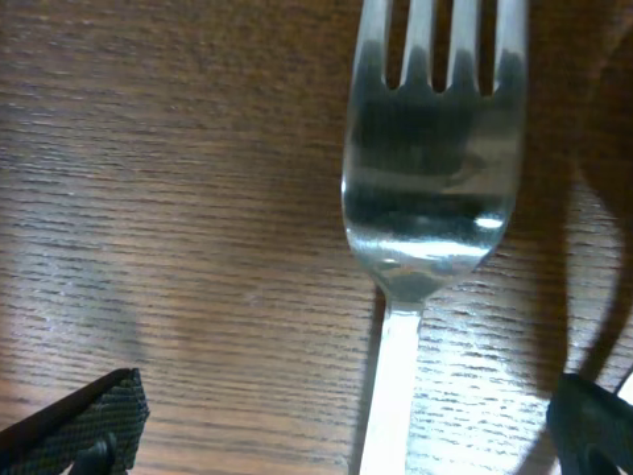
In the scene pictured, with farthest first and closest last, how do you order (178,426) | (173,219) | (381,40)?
(178,426) → (173,219) → (381,40)

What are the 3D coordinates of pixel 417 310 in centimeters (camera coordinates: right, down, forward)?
(2.2, 1.6, 9.0)

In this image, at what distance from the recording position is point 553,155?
75 millimetres

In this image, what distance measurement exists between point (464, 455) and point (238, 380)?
0.06m

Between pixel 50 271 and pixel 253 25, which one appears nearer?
pixel 253 25

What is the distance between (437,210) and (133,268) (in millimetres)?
67

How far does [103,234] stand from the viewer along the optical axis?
94mm

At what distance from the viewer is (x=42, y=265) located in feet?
0.33

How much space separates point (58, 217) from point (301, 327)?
0.06 metres

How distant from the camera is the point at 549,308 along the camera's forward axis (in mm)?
87

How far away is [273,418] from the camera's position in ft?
0.36

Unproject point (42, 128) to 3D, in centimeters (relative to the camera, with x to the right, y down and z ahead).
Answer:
(-5.3, -2.1, 8.6)

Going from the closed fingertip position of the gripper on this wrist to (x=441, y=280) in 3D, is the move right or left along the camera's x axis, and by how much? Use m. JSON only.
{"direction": "right", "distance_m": 0.017}

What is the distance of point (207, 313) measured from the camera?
99 mm

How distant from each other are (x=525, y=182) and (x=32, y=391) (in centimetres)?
13.0

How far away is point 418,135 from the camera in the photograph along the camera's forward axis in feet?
0.23

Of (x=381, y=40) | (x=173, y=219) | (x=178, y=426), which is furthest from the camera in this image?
(x=178, y=426)

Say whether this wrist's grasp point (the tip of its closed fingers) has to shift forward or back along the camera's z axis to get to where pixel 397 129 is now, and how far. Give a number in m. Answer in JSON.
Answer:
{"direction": "back", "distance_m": 0.025}

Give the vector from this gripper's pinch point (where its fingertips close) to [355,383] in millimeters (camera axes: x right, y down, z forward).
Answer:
(4, 0, 7)

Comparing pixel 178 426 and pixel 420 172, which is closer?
pixel 420 172

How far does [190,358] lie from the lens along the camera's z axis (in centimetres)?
10.5

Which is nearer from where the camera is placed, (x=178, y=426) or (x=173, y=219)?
(x=173, y=219)

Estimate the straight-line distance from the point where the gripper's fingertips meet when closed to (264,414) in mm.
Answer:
26

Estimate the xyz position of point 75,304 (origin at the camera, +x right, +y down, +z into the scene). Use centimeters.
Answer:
(-5.6, 1.5, 10.3)

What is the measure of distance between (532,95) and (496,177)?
1.7 cm

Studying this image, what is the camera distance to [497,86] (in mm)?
68

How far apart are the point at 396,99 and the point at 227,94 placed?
0.101 feet
